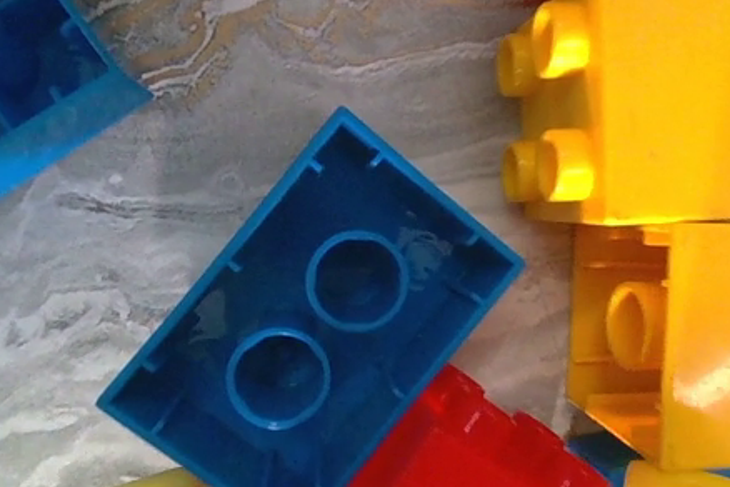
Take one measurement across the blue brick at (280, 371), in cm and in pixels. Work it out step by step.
Physical size ≈ 4.8 cm
Edges: (196, 475), (434, 185)
Apparent size = √((434 − 196)² + (475 − 185)²) = 375 px
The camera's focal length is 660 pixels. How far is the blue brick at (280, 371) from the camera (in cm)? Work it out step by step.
Distance = focal length × physical size ÷ apparent size = 660 × 4.8 ÷ 375 = 8.4 cm
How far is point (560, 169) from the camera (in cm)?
8.0
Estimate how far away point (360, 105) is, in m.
0.104
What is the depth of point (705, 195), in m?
0.080
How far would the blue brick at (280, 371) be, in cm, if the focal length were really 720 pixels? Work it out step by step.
Distance = focal length × physical size ÷ apparent size = 720 × 4.8 ÷ 375 = 9.2 cm
